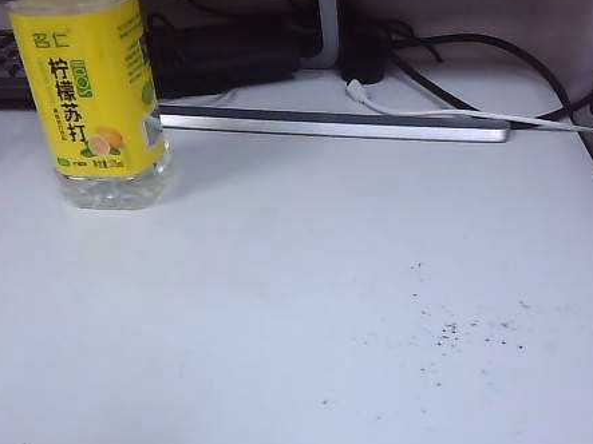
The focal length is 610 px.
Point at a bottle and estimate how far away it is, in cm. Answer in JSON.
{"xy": [79, 30], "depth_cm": 28.0}
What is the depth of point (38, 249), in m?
0.315
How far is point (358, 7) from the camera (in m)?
0.493
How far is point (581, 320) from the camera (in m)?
0.264
